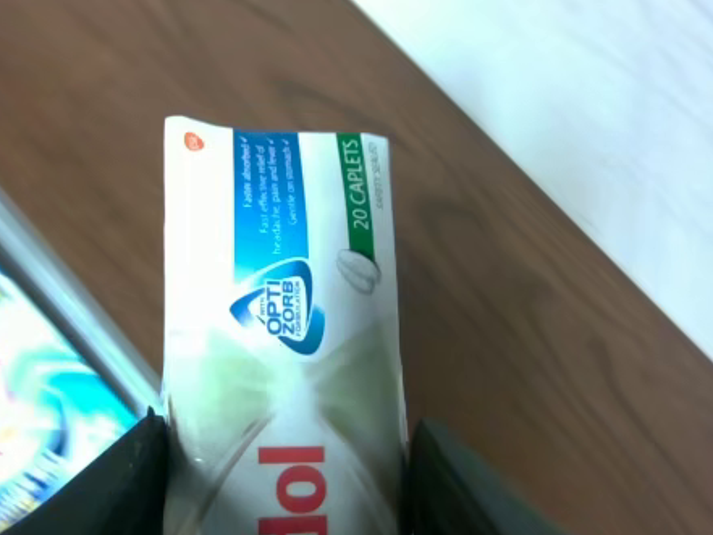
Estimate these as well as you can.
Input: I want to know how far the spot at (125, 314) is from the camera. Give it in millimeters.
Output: Estimated at 278 millimeters.
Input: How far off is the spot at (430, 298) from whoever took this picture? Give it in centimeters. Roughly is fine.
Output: It's 37 centimeters away.
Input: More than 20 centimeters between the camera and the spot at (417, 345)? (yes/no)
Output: Yes.
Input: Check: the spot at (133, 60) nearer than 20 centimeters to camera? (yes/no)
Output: No.
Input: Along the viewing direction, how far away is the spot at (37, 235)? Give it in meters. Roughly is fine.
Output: It's 0.27 meters away.
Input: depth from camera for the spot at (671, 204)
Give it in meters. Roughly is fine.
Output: 0.36 meters, roughly.
